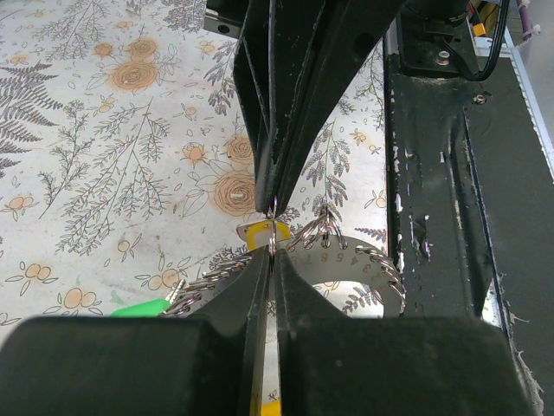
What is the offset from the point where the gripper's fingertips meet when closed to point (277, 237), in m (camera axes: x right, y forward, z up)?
(0.003, 0.002, 0.008)

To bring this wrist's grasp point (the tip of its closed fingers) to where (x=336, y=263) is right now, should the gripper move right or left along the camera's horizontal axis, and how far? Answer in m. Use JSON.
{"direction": "right", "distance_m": 0.030}

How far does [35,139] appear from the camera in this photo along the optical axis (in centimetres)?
27.5

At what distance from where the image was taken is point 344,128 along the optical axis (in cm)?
28.2

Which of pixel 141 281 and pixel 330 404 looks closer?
pixel 330 404

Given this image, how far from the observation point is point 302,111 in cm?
13.2

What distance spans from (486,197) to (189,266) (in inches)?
8.56

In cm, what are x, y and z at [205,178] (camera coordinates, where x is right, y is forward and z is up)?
(-5.6, 25.6, 2.6)

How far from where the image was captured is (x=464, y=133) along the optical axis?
0.28 m

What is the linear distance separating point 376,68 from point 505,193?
164 millimetres

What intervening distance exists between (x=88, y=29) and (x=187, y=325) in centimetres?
42.5

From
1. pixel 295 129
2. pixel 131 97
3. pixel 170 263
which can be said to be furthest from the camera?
pixel 131 97

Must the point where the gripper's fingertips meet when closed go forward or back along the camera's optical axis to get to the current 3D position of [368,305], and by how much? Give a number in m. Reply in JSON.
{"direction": "forward", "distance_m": 0.058}

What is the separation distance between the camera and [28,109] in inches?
11.48

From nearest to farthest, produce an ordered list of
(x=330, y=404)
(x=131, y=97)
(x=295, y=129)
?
(x=330, y=404), (x=295, y=129), (x=131, y=97)

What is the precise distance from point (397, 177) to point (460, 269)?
0.259 feet

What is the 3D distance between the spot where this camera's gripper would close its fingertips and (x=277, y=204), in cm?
2.3

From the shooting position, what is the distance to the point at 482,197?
24.4 cm

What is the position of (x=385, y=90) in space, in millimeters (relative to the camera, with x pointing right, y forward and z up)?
(99, 310, 113)

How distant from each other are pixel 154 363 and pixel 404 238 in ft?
0.73

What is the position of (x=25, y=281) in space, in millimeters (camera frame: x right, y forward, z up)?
(-163, 214, -44)

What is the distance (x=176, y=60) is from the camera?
0.33m

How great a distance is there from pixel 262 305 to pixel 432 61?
0.32 m

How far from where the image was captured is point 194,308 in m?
0.15

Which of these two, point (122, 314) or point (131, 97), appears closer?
point (122, 314)

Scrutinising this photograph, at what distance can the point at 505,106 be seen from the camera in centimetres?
29.0

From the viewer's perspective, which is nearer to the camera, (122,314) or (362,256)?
(362,256)
